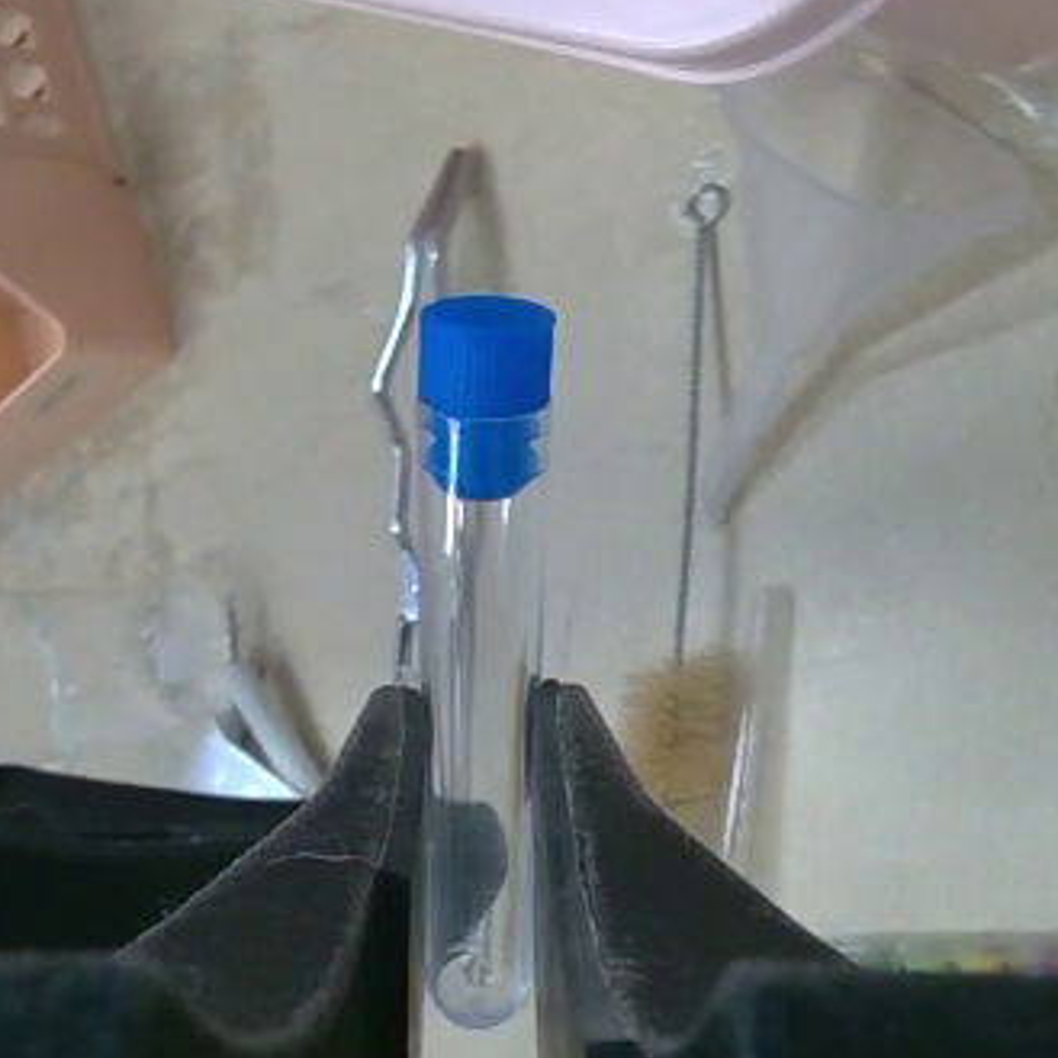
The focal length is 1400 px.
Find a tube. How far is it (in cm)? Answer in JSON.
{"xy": [487, 339], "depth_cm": 12.6}
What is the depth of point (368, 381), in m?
0.407
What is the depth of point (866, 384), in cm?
30.6
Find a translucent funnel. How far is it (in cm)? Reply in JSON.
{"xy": [885, 188], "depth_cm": 29.9}
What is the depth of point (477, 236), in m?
0.376
